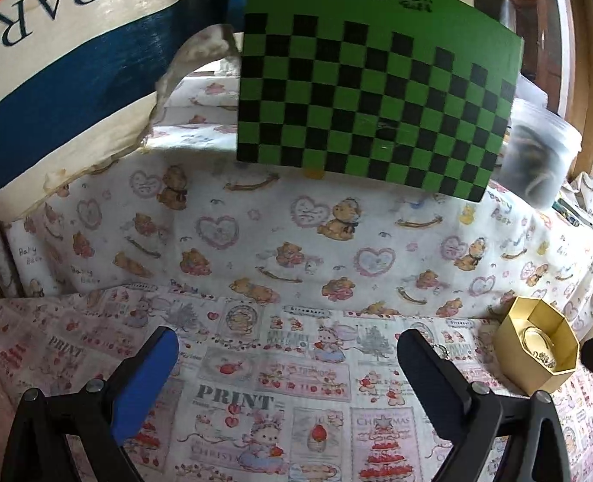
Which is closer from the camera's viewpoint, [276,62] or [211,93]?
[276,62]

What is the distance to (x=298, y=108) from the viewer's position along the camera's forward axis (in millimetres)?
135

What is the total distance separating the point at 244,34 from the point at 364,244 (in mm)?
174

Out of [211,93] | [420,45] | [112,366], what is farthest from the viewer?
[211,93]

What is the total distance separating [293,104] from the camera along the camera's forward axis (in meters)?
0.13

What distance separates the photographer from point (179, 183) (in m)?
0.19

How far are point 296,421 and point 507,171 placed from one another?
31.9cm

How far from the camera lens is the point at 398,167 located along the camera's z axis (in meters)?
0.15

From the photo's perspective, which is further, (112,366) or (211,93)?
(211,93)

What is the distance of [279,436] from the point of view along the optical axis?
0.14m

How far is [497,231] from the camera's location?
196mm

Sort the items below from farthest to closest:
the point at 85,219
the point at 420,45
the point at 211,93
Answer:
the point at 211,93 → the point at 85,219 → the point at 420,45

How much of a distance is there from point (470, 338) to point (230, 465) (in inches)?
10.24

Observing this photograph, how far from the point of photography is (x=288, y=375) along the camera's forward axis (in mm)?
183

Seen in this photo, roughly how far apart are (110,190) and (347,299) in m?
0.24

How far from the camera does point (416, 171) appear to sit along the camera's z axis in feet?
0.50

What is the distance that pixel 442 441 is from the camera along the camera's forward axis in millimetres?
139

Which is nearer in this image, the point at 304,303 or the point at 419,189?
the point at 419,189

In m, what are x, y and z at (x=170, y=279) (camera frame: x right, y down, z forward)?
(-0.124, 0.038, 0.240)

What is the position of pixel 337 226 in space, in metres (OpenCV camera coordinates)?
(0.031, -0.011, 0.202)

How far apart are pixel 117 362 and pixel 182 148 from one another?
0.590ft

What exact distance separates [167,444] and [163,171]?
19.7cm

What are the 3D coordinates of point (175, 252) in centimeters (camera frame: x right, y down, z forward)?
(-10.9, 1.0, 22.1)
